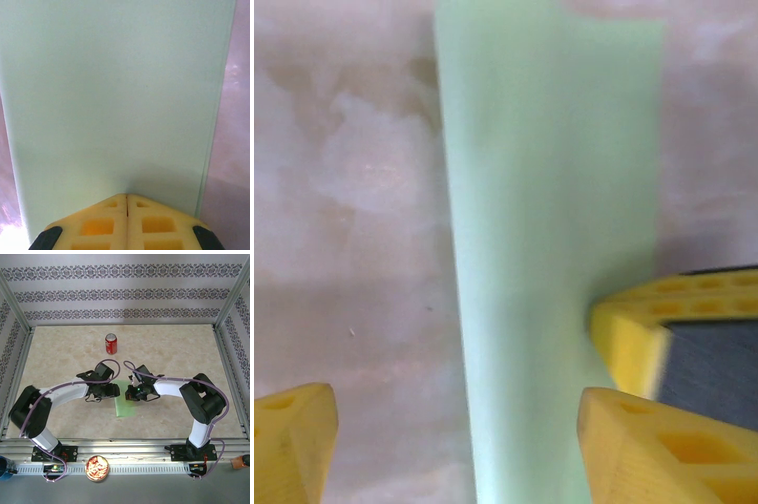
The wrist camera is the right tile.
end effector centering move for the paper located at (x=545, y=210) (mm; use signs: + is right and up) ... 30, 24
